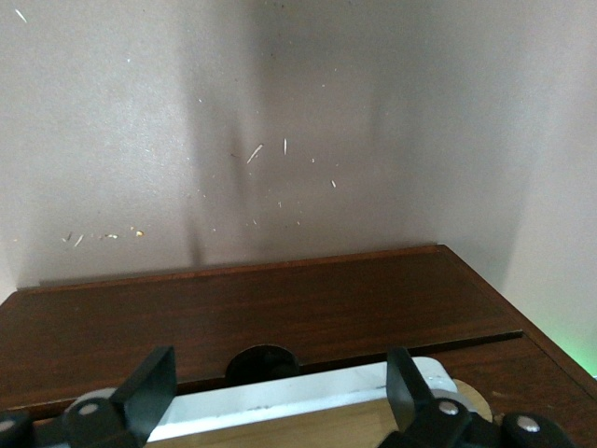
1. how far away is the pale wood strip @ (326, 435) from the point at (468, 72)
In centimetres, please. Return JSON.
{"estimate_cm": 26}
2. Depth of the point at (81, 29) minus depth of the pale wood strip @ (326, 435), in centimetres? Return JSON.
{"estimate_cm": 7}
3. nearer the camera? the handle @ (298, 404) or the point at (571, 270)
Return JSON.
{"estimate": "handle @ (298, 404)"}
4. From where this photo was taken, how far away is the point at (456, 250), in centimetres? Return JSON.
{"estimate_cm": 33}
